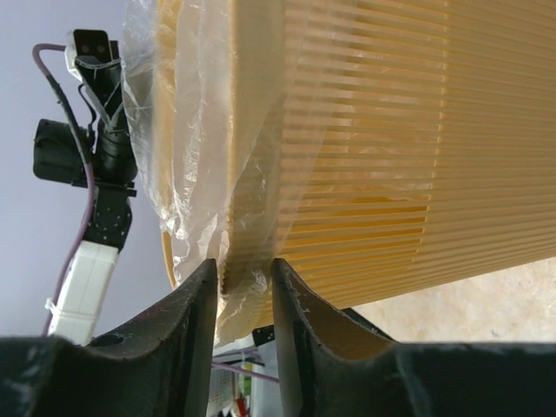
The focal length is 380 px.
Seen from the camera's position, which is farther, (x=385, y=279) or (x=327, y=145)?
(x=385, y=279)

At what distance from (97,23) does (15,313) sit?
61.5 cm

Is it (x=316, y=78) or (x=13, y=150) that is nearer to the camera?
(x=316, y=78)

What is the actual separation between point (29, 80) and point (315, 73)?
2.478 ft

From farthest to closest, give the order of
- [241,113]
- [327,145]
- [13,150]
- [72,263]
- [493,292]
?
1. [13,150]
2. [72,263]
3. [493,292]
4. [327,145]
5. [241,113]

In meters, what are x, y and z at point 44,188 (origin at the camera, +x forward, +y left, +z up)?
(0.725, 0.470, 0.041)

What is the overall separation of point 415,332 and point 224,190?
1.386 ft

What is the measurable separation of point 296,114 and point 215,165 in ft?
0.112

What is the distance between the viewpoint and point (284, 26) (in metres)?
0.126

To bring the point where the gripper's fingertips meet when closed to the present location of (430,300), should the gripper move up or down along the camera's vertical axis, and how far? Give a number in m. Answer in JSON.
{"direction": "down", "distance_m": 0.087}

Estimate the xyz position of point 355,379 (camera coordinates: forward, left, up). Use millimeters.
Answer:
(47, -10, -21)

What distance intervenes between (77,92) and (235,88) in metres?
0.730

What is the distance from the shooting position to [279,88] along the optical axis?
12.9 centimetres

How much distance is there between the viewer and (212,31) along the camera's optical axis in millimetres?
129

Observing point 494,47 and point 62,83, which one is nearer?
point 494,47

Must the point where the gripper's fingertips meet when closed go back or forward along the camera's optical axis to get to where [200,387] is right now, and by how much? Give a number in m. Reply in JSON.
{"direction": "back", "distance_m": 0.052}

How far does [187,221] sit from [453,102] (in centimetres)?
12.3

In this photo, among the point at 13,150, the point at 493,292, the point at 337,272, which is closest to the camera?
the point at 337,272

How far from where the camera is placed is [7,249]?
717 millimetres

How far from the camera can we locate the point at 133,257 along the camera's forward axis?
0.819 m

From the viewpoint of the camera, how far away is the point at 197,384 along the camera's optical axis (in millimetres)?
92

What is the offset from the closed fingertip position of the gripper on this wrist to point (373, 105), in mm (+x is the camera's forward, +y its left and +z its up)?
(2, -50, 62)

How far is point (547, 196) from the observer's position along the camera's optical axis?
0.207 metres

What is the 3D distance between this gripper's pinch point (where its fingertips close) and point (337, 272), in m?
0.044

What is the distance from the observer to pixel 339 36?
0.453 feet

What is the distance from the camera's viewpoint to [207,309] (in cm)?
11.2

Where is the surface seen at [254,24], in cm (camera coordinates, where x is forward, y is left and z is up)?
(12.3, 0.8, 6.0)
